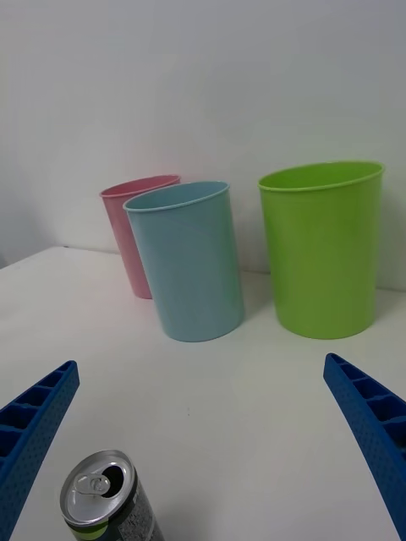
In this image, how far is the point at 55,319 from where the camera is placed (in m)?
0.68

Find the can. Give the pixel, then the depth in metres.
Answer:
(105,498), 0.219 metres

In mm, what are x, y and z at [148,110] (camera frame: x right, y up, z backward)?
(-106, 338, -685)

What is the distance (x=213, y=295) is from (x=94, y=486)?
0.31 meters

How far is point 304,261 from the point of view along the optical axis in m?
0.43

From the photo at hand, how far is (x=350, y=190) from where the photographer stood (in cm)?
38.2

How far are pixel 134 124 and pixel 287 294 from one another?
0.51m

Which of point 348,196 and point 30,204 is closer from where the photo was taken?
point 348,196

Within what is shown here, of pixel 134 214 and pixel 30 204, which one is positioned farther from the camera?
pixel 30 204

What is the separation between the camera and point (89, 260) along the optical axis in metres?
0.98

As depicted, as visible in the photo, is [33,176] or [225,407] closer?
[225,407]

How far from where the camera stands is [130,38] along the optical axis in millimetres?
633

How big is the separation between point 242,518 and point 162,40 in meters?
0.72

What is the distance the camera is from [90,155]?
85.6 cm

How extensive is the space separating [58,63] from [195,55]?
40.2cm

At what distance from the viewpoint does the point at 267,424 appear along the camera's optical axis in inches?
14.37

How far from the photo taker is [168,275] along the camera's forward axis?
482 millimetres

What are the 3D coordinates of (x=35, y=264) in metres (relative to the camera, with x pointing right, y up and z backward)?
(-0.518, 0.028, -1.048)
